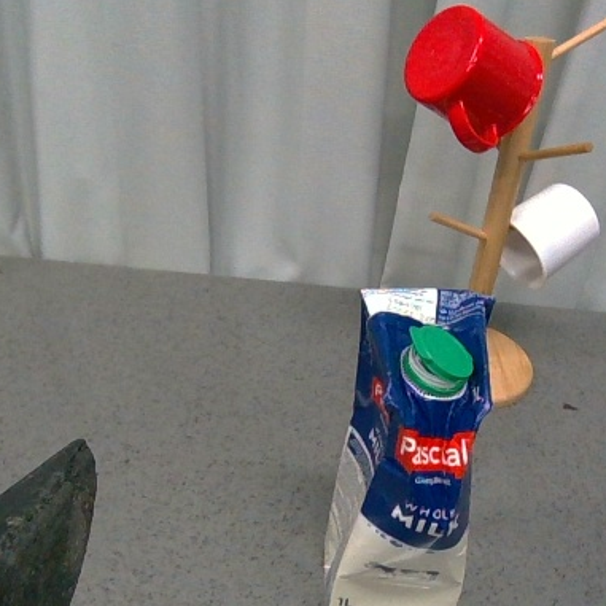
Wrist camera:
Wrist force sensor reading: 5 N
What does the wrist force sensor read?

5 N

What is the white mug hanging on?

A wooden mug rack

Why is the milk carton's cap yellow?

The milk carton's cap is actually green, not yellow.

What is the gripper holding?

The gripper doesn't appear to be holding or touching anything.

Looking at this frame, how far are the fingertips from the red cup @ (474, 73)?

14.8 in

